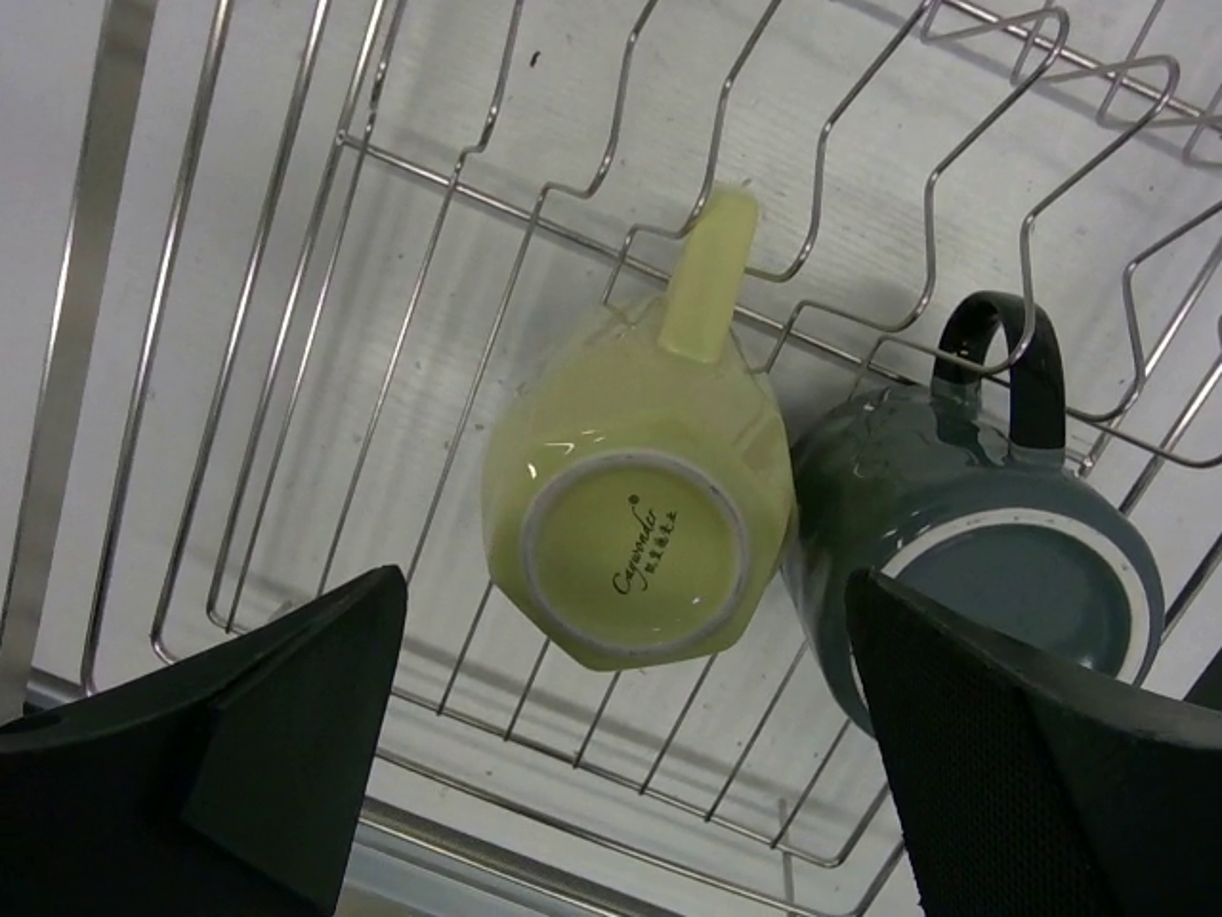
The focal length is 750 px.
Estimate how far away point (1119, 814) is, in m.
0.066
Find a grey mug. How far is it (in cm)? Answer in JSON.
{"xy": [940, 497], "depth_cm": 17.3}
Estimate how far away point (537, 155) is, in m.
0.265
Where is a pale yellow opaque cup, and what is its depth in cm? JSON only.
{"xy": [638, 482], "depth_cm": 14.9}
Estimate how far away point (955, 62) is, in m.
0.248
